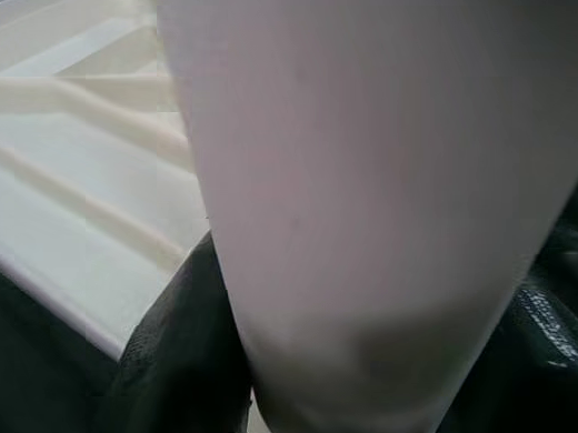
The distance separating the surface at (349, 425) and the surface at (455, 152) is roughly 1.5 inches.
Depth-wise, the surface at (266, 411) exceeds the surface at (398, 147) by 0.9 inches.
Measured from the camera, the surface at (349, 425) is 2.4 inches away.
